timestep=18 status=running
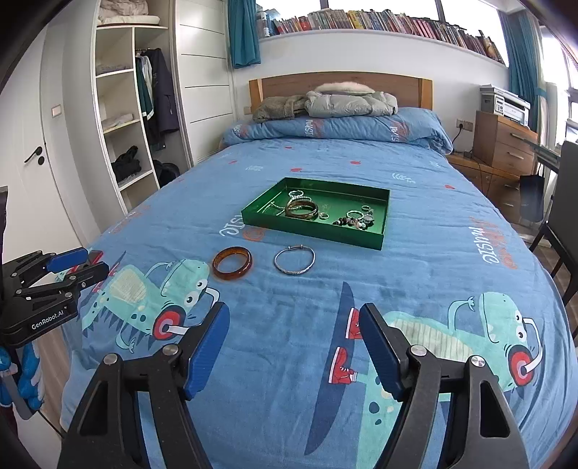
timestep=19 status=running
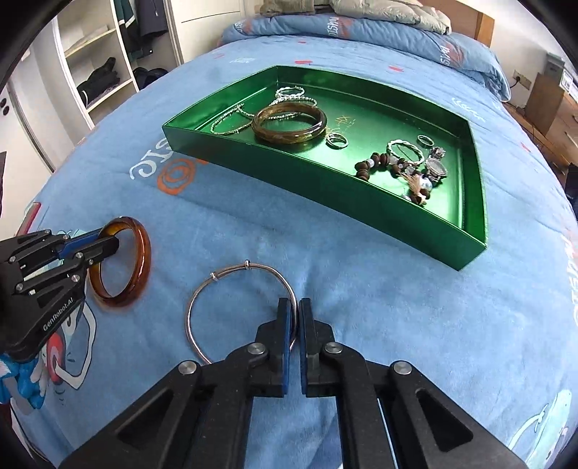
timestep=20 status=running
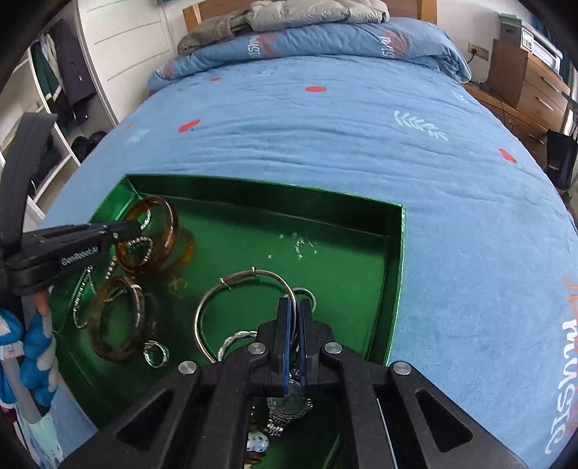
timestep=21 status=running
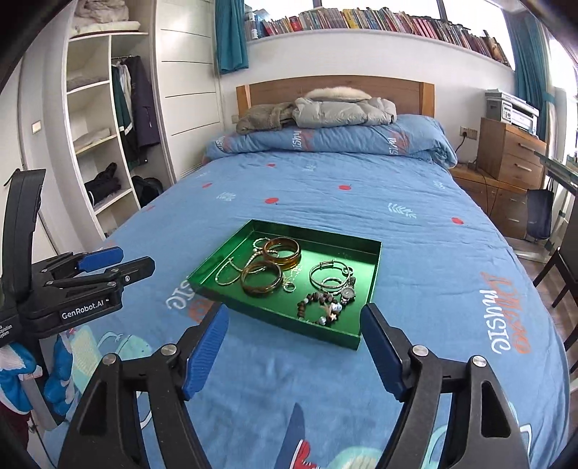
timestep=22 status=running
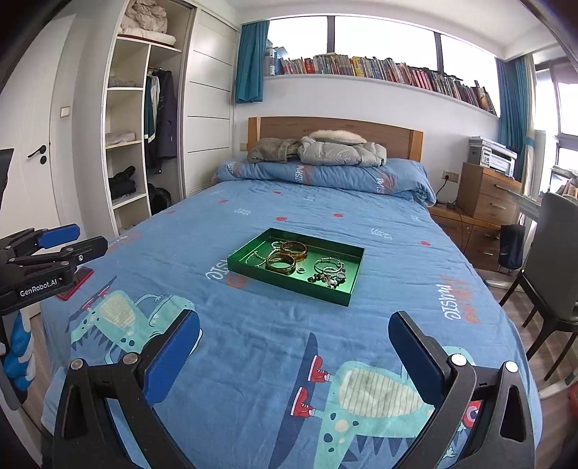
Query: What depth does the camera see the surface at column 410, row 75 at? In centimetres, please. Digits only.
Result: 132.4
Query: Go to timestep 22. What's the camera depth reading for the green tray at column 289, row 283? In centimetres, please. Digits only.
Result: 47.2
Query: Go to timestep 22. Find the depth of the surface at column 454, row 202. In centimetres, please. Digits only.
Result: 167.9
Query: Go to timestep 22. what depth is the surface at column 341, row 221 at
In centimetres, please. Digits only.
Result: 88.0
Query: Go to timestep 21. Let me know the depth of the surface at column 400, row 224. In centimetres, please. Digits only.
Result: 52.7
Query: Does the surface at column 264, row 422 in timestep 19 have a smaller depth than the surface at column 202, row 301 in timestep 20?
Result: Yes.
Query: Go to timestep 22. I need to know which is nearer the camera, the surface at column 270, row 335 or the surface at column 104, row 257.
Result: surface at column 270, row 335
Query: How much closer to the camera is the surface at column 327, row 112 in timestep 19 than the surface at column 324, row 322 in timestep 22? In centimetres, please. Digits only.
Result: 16.6
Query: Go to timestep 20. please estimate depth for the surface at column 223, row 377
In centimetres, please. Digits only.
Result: 6.2
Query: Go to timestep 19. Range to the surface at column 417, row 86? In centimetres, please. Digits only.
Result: 33.2
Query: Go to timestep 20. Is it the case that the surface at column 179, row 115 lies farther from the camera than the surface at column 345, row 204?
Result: Yes.
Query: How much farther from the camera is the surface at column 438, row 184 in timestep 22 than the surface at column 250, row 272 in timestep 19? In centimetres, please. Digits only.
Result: 154.0
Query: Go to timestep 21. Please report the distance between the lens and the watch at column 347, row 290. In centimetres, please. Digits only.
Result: 34.9
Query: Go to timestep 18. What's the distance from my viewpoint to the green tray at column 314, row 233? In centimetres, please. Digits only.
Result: 42.5
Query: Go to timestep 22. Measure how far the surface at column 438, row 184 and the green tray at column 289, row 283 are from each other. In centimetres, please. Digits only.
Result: 190.4
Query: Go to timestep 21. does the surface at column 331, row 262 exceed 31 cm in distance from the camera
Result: Yes.
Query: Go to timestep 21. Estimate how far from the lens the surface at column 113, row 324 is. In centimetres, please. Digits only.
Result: 31.6
